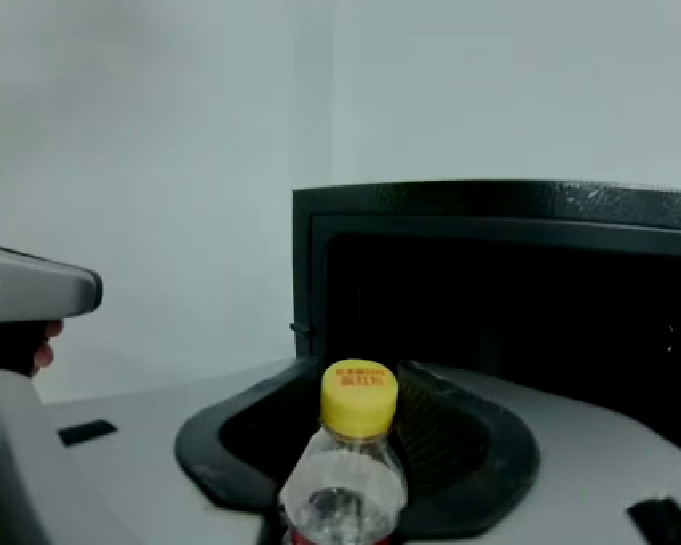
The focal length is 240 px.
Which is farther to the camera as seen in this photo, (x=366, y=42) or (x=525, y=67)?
(x=366, y=42)

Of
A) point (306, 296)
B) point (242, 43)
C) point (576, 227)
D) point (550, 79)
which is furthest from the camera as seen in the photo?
point (242, 43)

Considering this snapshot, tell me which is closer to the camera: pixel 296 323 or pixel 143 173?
pixel 296 323

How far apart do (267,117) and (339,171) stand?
0.756 ft

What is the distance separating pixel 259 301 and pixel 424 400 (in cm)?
54.4

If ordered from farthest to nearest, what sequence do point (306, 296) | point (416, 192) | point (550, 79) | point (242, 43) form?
point (242, 43), point (550, 79), point (306, 296), point (416, 192)

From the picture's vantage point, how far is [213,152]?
427 mm

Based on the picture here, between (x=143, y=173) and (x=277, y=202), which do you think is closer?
(x=143, y=173)

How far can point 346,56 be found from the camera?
453mm

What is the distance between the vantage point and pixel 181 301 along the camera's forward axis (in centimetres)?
42.6

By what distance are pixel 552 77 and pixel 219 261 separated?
74.6 cm

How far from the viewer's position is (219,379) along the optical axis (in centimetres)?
49.4

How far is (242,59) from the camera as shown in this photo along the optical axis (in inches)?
16.18

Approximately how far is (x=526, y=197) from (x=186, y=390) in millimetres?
594

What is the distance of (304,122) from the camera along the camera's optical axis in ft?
1.694

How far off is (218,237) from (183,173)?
144 mm

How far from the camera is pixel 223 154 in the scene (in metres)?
0.444

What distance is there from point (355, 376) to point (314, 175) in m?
0.509

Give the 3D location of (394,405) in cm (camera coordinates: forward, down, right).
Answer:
(9.1, 5.4, 2.1)

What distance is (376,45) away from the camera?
0.422 m

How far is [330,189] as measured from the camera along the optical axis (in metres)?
0.163

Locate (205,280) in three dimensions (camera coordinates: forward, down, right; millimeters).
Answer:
(462, 20, -274)

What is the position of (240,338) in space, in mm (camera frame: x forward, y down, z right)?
(539, 154, -231)
